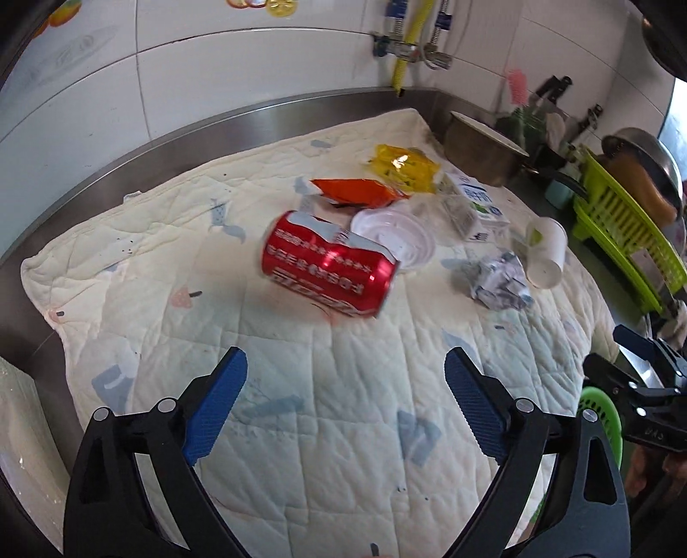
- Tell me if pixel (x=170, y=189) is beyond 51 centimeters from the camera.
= No.
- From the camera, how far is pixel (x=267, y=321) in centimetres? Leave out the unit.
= 22.3
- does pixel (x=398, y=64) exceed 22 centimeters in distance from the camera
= Yes.
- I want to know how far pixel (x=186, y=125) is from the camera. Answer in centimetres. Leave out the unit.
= 22.2
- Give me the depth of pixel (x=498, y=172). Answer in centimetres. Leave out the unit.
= 41.8
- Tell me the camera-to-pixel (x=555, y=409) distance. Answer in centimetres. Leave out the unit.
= 19.1
